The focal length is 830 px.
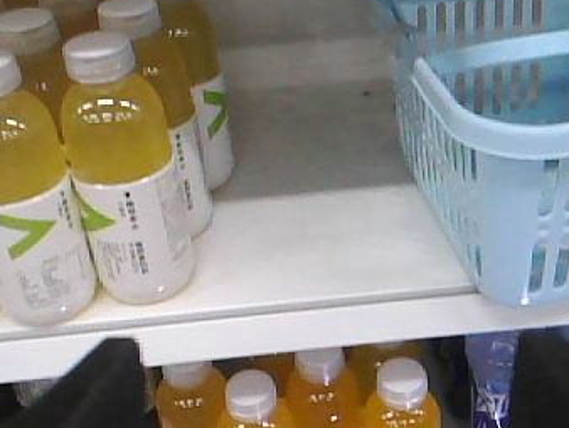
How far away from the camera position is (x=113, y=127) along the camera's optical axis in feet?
1.662

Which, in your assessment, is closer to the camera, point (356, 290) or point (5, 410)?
point (356, 290)

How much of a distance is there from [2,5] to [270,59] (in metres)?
0.298

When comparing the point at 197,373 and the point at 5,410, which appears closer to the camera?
the point at 197,373

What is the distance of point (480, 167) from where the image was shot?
1.569 feet

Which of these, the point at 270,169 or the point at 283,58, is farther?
the point at 283,58

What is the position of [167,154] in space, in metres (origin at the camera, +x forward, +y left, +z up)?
(0.534, 0.075, 0.038)

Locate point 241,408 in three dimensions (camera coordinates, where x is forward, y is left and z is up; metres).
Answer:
(0.652, 0.033, -0.150)

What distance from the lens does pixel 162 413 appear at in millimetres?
711

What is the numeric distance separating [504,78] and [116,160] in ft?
1.000

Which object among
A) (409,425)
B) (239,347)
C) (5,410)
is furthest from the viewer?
(5,410)

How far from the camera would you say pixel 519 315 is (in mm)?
564

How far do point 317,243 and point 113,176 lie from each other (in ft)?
0.569

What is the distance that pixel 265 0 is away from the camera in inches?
31.56

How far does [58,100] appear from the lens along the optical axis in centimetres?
52.3

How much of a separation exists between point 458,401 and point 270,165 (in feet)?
1.000

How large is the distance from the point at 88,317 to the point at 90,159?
0.395ft

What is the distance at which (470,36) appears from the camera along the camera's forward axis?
678mm

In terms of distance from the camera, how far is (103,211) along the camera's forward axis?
52.8 centimetres

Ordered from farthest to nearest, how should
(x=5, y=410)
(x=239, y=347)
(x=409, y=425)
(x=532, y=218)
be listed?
(x=5, y=410) → (x=409, y=425) → (x=239, y=347) → (x=532, y=218)

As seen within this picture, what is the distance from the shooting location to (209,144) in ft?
2.160

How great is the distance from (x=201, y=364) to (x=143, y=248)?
18.2 cm

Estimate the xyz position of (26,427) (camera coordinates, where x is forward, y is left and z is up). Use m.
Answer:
(0.097, 0.029, -0.024)
